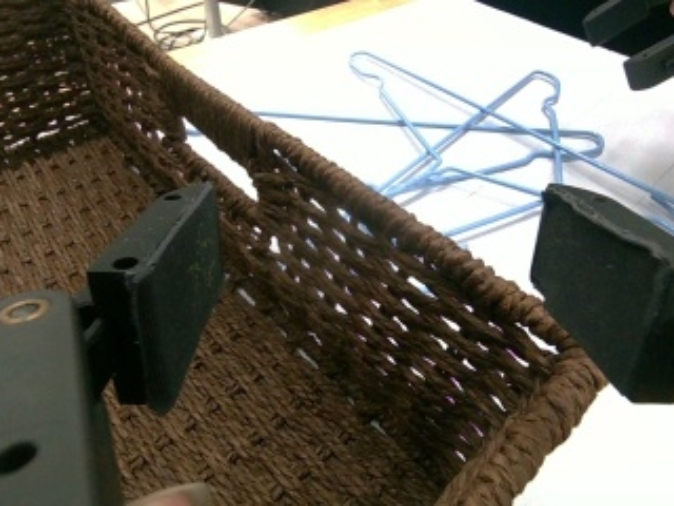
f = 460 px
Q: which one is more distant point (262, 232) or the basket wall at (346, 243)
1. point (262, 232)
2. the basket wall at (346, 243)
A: 1. point (262, 232)
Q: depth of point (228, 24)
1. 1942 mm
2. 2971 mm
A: 1. 1942 mm
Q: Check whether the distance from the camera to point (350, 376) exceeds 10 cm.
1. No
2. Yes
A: 2. Yes
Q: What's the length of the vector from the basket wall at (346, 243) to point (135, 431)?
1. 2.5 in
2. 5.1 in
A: 2. 5.1 in
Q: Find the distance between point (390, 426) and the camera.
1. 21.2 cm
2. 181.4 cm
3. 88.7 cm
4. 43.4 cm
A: 1. 21.2 cm
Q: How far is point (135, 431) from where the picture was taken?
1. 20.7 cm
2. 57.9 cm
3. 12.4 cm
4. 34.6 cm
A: 1. 20.7 cm
